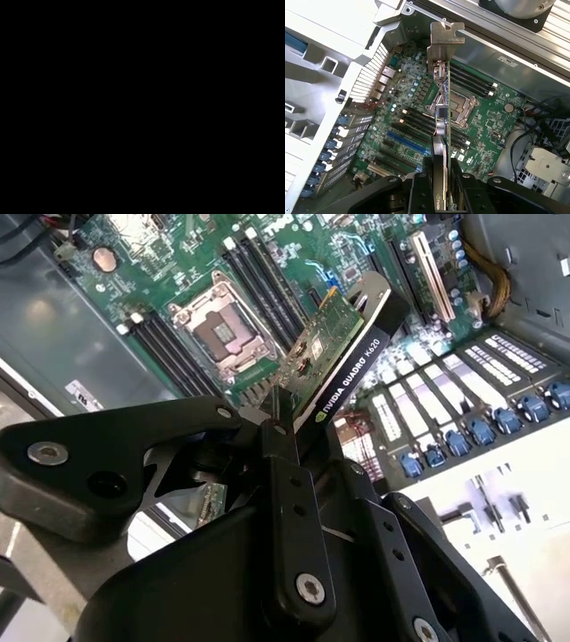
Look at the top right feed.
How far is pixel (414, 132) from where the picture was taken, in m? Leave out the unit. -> 0.380
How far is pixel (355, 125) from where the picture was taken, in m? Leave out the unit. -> 0.296
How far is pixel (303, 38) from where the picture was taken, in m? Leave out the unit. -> 0.402
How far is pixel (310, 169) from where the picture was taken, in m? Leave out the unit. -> 0.234
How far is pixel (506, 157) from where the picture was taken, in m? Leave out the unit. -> 0.393
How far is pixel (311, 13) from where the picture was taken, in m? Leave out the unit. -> 0.402
